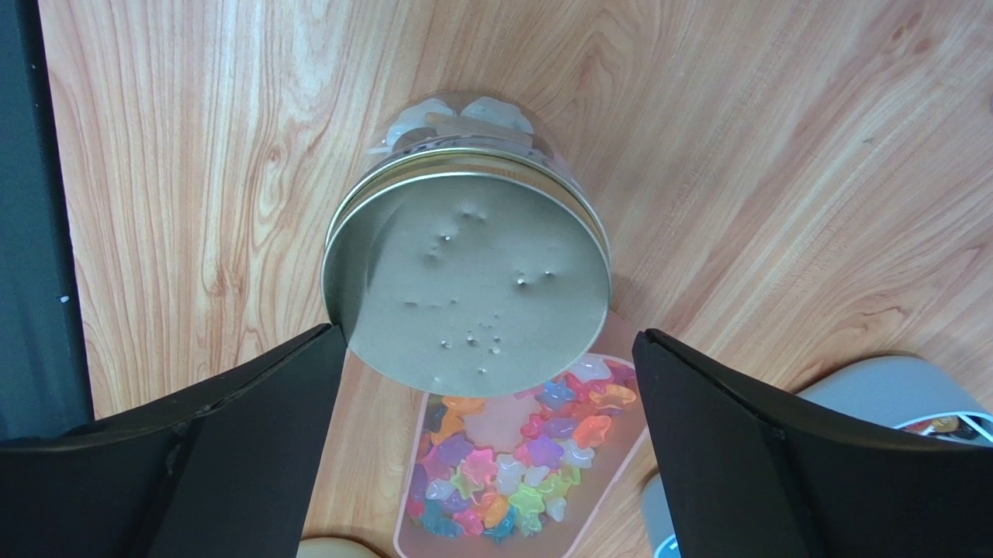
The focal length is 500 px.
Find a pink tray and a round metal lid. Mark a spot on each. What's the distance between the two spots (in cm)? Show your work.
Pink tray: at (560, 532), depth: about 29.6 cm
Round metal lid: at (467, 266), depth: about 13.9 cm
Gap in the image plane: about 16.2 cm
Depth gap = 29.6 - 13.9 = 15.7 cm
Total distance = sqrt(gap in the image plane^2 + depth gap^2) = sqrt(16.2^2 + 15.7^2) = 22.6 cm
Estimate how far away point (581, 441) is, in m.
0.261
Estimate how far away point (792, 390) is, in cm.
27.7
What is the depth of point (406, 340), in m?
0.153
